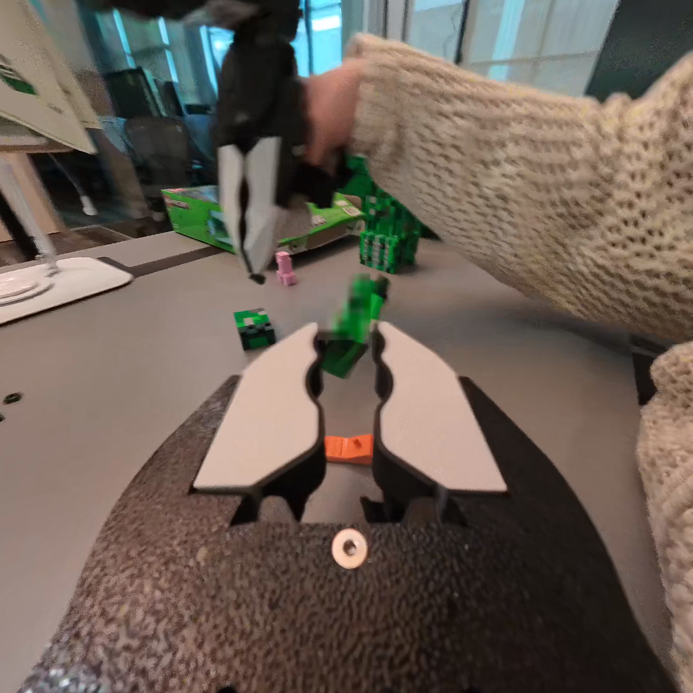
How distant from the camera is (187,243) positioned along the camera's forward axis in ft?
1.777

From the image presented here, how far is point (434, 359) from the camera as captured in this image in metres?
0.102

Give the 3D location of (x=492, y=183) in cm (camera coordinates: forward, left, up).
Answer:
(21.2, -10.6, 11.8)

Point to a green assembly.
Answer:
(354, 330)

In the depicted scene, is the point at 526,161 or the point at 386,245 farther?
the point at 386,245

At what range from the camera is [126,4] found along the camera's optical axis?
0.463ft

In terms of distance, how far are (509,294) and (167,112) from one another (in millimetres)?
6025

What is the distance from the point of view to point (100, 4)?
0.140 m

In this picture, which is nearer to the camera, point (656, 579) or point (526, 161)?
point (656, 579)

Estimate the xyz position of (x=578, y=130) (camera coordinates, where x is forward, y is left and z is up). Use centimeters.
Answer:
(19.7, -15.7, 14.6)

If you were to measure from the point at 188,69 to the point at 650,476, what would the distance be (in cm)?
658.5

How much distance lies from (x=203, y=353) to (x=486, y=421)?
26.2 cm

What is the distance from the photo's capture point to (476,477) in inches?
2.57

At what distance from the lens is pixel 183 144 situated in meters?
2.784

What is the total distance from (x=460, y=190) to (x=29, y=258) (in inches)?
64.30

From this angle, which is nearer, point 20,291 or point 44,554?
point 44,554

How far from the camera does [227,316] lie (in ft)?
1.087

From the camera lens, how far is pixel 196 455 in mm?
69
